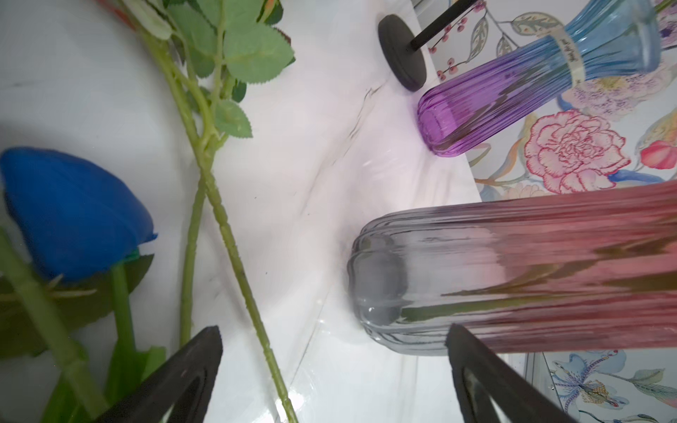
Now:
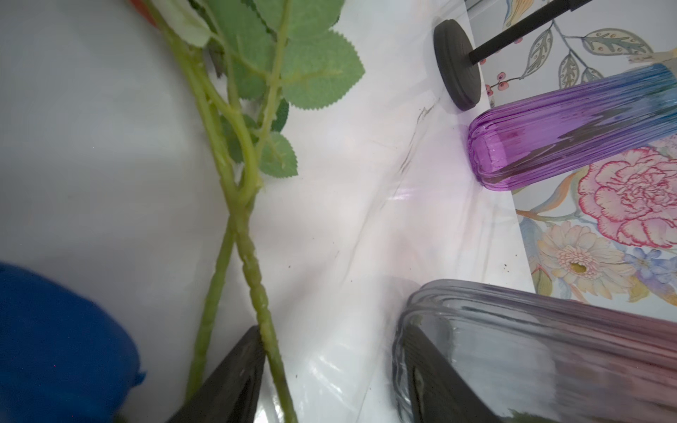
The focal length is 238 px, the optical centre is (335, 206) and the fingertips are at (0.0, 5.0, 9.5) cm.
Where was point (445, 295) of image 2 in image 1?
[390, 220]
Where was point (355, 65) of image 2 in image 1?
[284, 46]
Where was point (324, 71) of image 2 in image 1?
[259, 52]
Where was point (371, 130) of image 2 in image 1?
[321, 105]
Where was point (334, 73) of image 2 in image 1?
[267, 53]
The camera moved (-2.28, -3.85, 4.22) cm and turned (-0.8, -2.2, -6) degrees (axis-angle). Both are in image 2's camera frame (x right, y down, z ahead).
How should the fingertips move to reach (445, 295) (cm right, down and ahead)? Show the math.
In image 1: (390, 220)
Lens distortion: small
With the camera's turn undone = (390, 220) rotated by (0.8, 2.2, 6) degrees = (398, 223)
Shift in y = 223 - 295 = -72 px
Pixels from centre = 223 - 206 = 17 px
Depth = (focal length · move down - pixels from centre · move ahead) / shift = (238 · (-3.85) - 17 · 4.22) / (-72) = (-916.3 - 71.74) / (-72) = -988.04 / (-72) = 13.7 cm
Right of the camera ≈ 6.4 cm
Down from the camera ≈ 4.8 cm
Offset = (right, down, depth) - fingertips = (6.4, 4.8, 13.7) - (0.0, 5.0, 9.5) = (6.4, -0.2, 4.2) cm
Would the fingertips close on that exact spot? no
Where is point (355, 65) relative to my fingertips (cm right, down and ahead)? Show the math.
In image 1: (284, 46)
Lens distortion: small
With the camera's turn undone = (284, 46) rotated by (0.8, 2.2, 6) degrees = (310, 38)
Shift in x = 310 - 355 = -45 px
Pixels from centre = 310 - 335 = -25 px
Depth = (focal length · move right - pixels from centre · move ahead) / shift = (238 · (-2.28) - (-25) · 4.22) / (-45) = (-542.64 - (-105.5)) / (-45) = -437.14 / (-45) = 9.7 cm
Right of the camera ≈ 0.8 cm
Down from the camera ≈ -5.4 cm
Offset = (right, down, depth) - fingertips = (0.8, -5.4, 9.7) - (0.0, 5.0, 9.5) = (0.8, -10.4, 0.2) cm
Would the fingertips close on that exact spot? no
